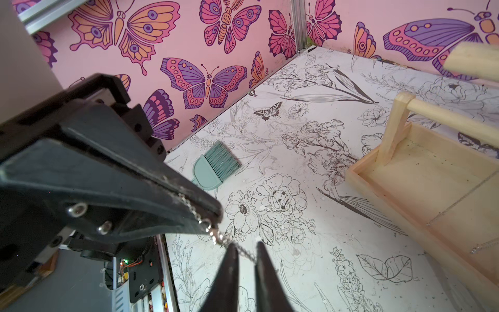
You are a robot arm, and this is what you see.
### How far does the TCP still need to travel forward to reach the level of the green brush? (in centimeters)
~34.5 centimetres

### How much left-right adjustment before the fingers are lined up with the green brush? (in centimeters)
7.7 centimetres left

